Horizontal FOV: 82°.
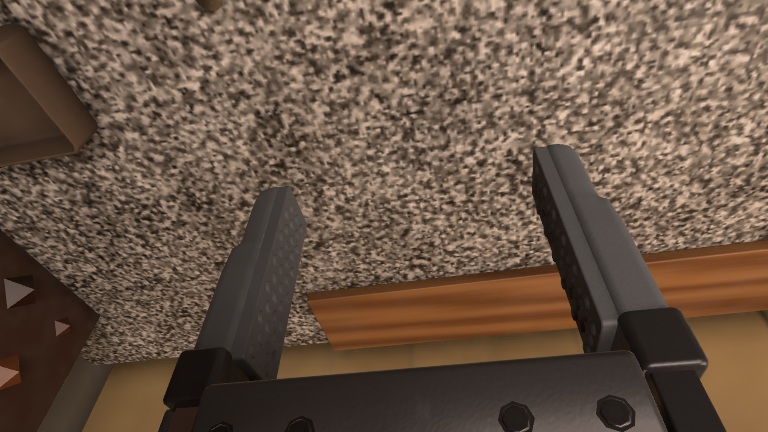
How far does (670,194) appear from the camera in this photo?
1.504ft

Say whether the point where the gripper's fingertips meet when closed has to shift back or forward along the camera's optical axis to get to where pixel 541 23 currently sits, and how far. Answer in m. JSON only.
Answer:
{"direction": "forward", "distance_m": 0.210}

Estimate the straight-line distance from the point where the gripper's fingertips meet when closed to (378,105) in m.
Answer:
0.276

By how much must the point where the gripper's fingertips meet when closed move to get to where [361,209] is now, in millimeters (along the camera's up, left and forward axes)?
(-1, 32, 349)

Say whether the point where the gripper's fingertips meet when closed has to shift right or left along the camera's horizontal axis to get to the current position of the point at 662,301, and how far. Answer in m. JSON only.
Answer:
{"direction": "right", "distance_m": 0.042}

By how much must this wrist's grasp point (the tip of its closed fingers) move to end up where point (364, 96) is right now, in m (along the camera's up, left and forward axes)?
(0.096, 0.025, 0.255)

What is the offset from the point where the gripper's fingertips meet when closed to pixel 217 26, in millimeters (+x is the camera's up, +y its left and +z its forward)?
(140, 138, 214)

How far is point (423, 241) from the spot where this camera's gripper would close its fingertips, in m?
0.387

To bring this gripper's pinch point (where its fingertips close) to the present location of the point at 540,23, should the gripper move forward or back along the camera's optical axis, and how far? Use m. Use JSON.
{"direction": "forward", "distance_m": 0.210}

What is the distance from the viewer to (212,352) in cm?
8.8

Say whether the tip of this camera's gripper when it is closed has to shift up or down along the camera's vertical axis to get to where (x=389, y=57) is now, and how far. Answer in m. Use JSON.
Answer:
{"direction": "up", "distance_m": 0.121}

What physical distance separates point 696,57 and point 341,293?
0.439m

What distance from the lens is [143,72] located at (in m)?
0.372

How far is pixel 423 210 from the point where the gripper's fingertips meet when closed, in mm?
351

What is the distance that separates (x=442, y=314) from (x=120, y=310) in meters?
0.450

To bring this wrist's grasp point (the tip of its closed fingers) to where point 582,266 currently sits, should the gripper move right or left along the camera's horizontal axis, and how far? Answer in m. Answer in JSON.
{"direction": "right", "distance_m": 0.032}

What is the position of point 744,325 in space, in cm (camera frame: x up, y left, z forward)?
(-14.6, -47.9, 58.7)

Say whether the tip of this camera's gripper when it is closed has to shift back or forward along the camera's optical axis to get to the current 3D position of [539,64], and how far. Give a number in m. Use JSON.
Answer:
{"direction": "forward", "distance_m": 0.233}

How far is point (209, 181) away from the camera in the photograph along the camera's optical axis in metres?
0.454

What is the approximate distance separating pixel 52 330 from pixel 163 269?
0.159 metres
